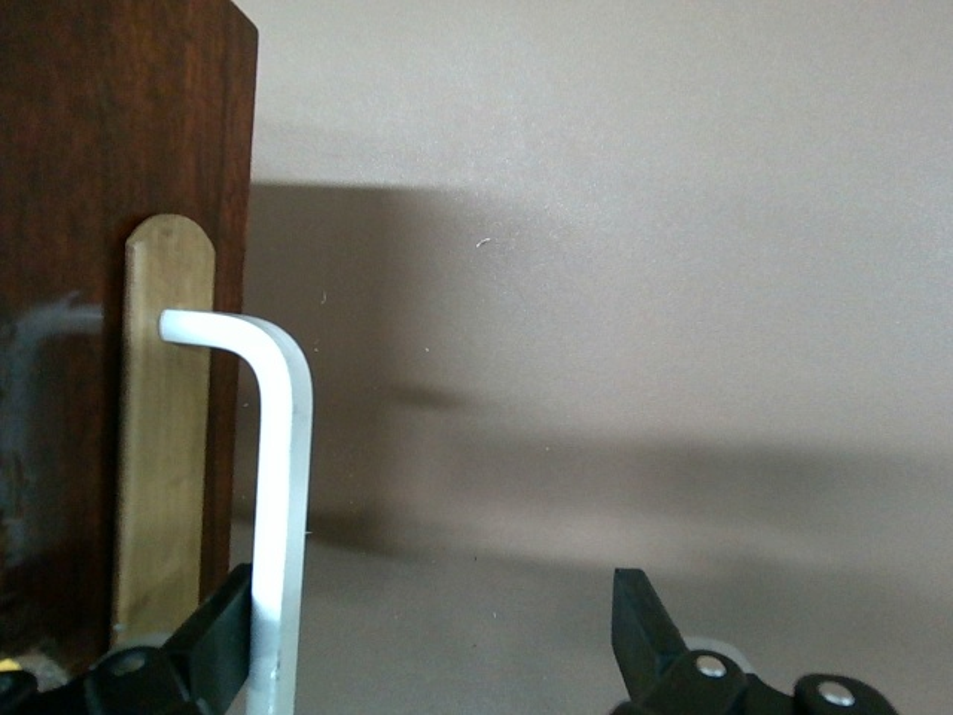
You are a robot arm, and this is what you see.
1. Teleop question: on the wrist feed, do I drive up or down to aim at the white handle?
In the picture, up.
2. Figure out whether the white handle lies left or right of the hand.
Left, that's it.
